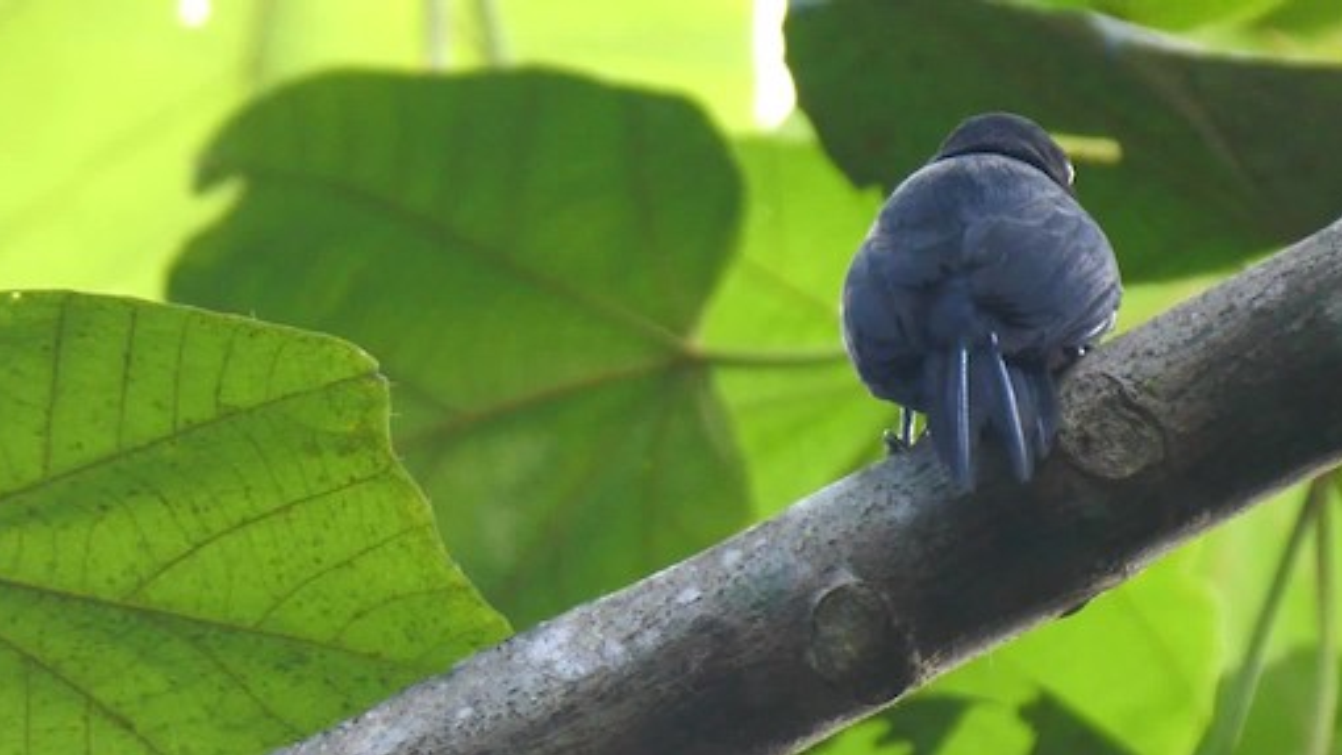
Between the dark gray bird at <980, 293> and the green leaf at <503, 303>, the one that comes first in depth is the dark gray bird.
Measured across, the dark gray bird at <980, 293> comes to 8.6 cm.
The vector from the green leaf at <503, 303> to the dark gray bird at <980, 293> has a length of 27.0 cm.
